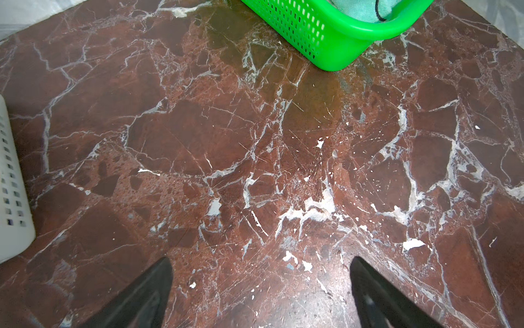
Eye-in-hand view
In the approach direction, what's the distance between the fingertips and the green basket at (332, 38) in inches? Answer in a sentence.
Moving straight along its axis, the tool tip reaches the level of the green basket after 7.6 in.
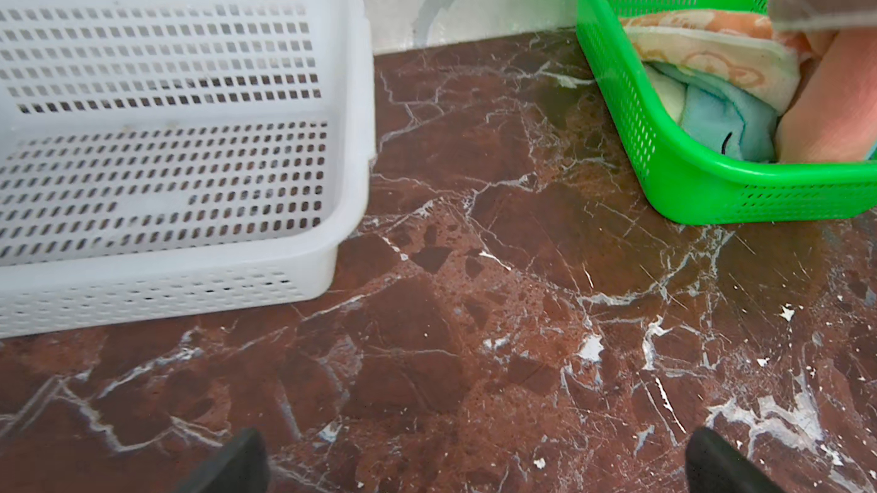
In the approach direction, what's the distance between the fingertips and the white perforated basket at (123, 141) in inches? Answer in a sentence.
Moving straight along its axis, the tool tip reaches the level of the white perforated basket after 11.6 in.
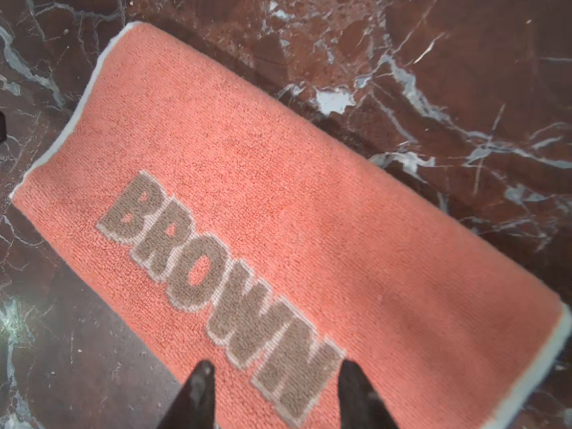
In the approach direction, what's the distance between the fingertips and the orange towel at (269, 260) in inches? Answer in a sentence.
Moving straight along its axis, the tool tip reaches the level of the orange towel after 3.1 in.
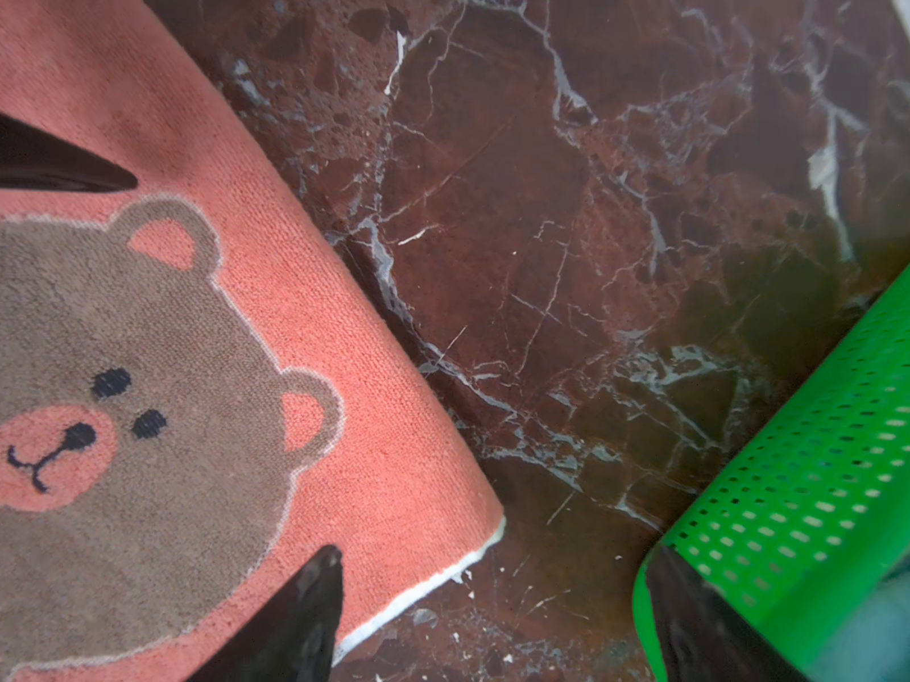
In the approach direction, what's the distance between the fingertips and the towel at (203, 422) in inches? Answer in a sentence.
Moving straight along its axis, the tool tip reaches the level of the towel at (203, 422) after 2.7 in.
